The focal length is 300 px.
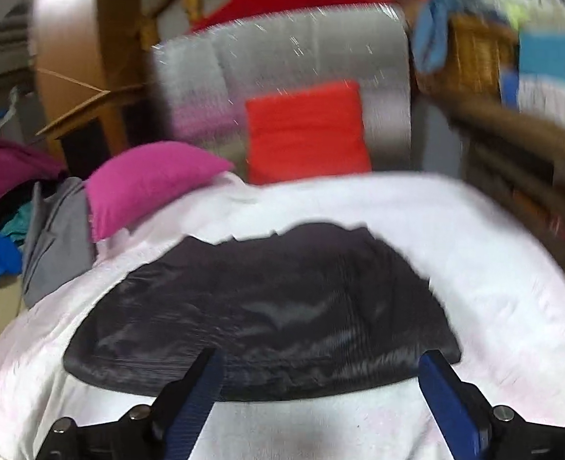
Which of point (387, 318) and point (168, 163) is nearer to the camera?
point (387, 318)

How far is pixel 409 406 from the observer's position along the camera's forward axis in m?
0.249

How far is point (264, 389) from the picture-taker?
27.7 centimetres

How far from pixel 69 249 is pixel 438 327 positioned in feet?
2.909

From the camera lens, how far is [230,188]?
0.830m

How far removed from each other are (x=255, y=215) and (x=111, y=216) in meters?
0.364

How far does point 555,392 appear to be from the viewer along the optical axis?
7.84 inches

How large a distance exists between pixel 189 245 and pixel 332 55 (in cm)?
84.2

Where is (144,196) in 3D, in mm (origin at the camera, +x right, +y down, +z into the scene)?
(-340, -89, 685)

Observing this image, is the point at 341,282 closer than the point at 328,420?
No

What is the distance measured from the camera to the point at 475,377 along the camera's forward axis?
0.254 meters

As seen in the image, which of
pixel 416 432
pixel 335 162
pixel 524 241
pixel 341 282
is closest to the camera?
pixel 416 432

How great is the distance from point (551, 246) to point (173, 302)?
3.009 feet

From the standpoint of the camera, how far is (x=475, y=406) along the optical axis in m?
0.062

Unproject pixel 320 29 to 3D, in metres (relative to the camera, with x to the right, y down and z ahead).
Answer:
(0.109, -0.721, 0.891)

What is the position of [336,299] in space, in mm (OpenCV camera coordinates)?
(62, 80, 335)

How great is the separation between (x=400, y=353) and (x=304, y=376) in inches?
3.81

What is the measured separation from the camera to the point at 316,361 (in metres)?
0.270

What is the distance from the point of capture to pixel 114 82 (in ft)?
2.999

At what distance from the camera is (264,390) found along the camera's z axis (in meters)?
0.278

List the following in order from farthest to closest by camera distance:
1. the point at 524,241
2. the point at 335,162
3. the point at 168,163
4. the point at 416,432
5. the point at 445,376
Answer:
the point at 335,162 > the point at 168,163 > the point at 524,241 > the point at 416,432 > the point at 445,376

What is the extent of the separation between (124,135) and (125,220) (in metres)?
0.518

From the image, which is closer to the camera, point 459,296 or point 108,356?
point 108,356
